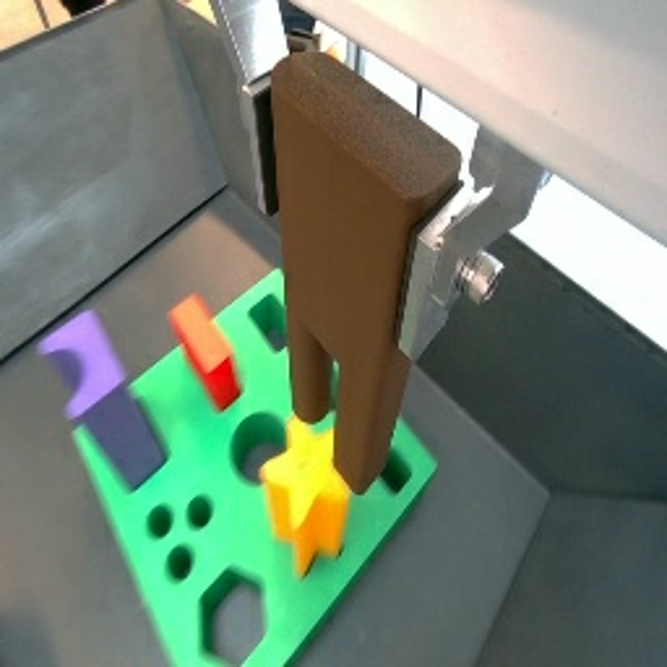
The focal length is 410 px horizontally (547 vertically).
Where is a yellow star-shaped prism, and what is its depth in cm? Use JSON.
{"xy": [308, 501], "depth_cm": 23.8}
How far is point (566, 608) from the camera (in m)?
0.316
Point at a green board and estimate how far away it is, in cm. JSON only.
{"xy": [196, 532], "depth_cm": 32.5}
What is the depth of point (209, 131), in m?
0.562
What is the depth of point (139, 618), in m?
0.340
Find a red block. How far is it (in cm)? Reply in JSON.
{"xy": [207, 347], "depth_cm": 34.1}
